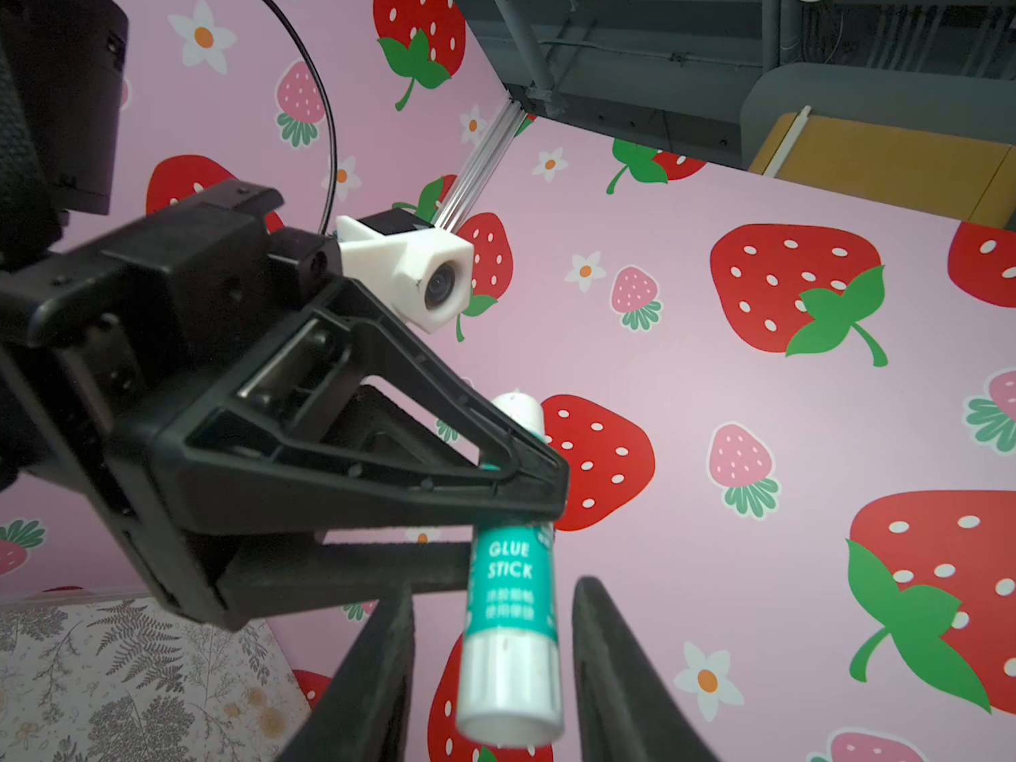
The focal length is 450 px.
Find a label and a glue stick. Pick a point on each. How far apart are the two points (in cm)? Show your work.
Label: pixel (514, 581), depth ~ 9.6 cm
Glue stick: pixel (509, 682), depth ~ 8.5 cm
Offset in the image plane ~ 1.3 cm
Depth offset = 9.6 - 8.5 = 1.1 cm
Distance = sqrt(offset in the image plane**2 + depth offset**2) = sqrt(1.3**2 + 1.1**2) = 1.7 cm
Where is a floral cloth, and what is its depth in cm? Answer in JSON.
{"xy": [105, 682], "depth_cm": 53.8}
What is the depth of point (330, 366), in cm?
12.2
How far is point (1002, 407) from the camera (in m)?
0.43
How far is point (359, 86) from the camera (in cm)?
64.7
